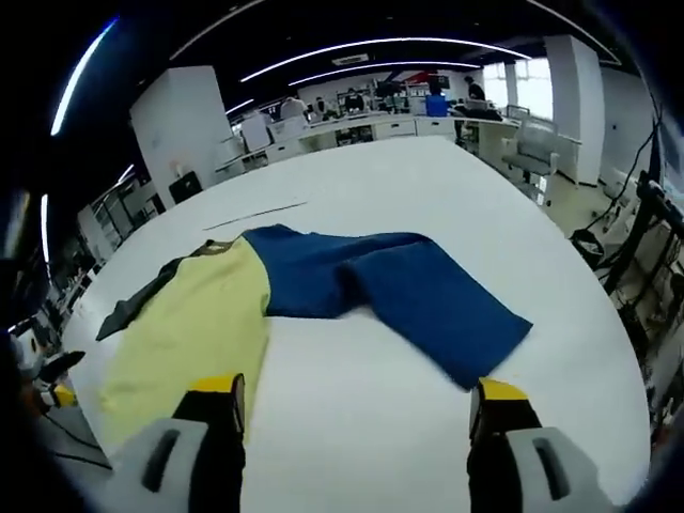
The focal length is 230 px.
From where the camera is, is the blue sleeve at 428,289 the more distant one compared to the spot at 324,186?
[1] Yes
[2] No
2
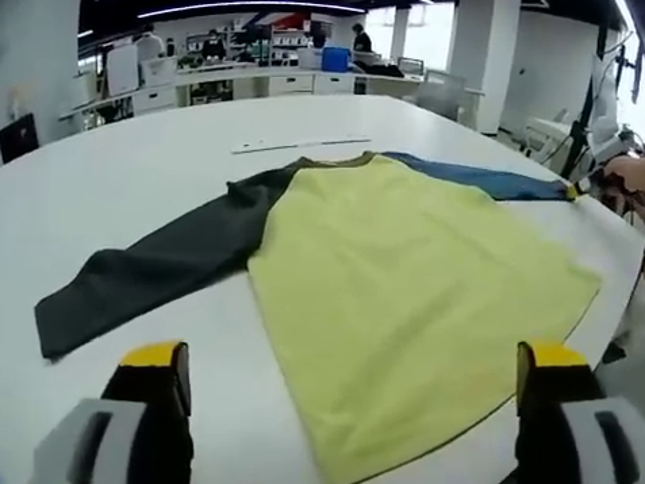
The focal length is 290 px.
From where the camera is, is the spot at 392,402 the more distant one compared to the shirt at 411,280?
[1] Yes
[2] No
2
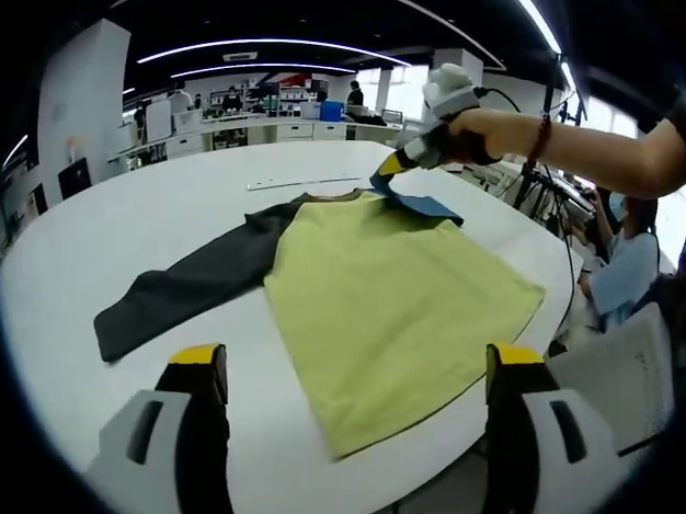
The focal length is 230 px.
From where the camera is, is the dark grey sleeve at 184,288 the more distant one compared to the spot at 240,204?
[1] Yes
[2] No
2
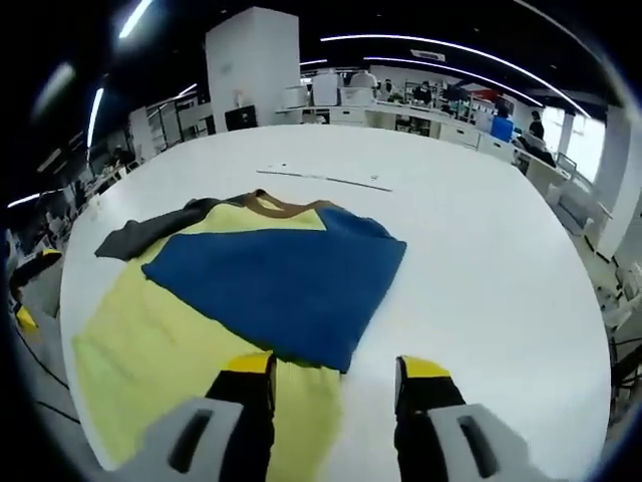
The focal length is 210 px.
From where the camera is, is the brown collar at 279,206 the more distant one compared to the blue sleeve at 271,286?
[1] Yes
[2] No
1
